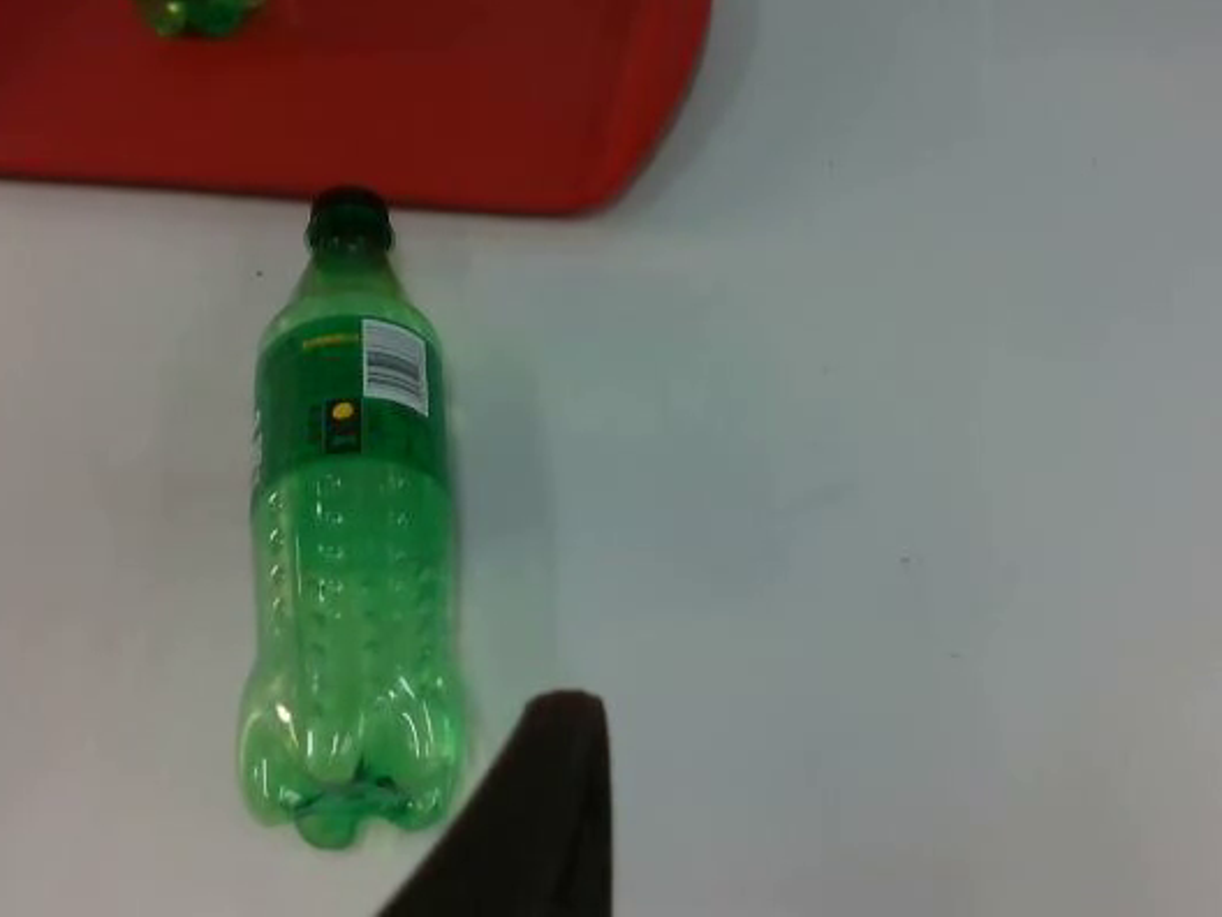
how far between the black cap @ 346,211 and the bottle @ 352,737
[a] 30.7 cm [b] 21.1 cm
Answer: b
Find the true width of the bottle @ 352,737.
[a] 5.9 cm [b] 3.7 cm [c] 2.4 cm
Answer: a
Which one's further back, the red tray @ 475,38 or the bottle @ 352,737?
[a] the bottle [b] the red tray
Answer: b
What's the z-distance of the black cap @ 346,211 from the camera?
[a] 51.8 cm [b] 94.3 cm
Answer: a
